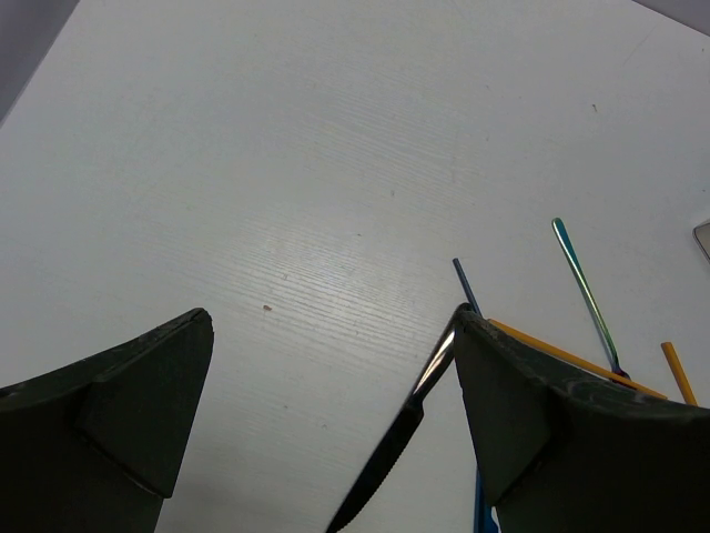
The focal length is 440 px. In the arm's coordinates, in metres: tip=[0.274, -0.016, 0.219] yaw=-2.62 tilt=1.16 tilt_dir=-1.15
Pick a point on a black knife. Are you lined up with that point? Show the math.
Black knife: pixel (405, 424)
Going straight down, the gripper lands at: (282, 360)
Error right in the image ≈ 0.101 m
Error up in the image ≈ -0.050 m
Image right, in the arm's axes = (cos(yaw), sin(yaw)) = (cos(-2.62), sin(-2.62)) = (-0.867, -0.498)
Image up, in the arm's axes = (-sin(yaw), cos(yaw)) = (0.498, -0.867)
Move = error right × image right + error up × image up = 0.101 × (-0.867, -0.498) + (-0.050) × (0.498, -0.867) = (-0.112, -0.007) m
Goal = tip + move = (0.274, -0.016) + (-0.112, -0.007) = (0.162, -0.023) m
Distance to move = √((-0.112)² + (-0.007)²) = 0.112 m
Lined up (within 0.02 m)? 0.112 ≥ 0.02, so no
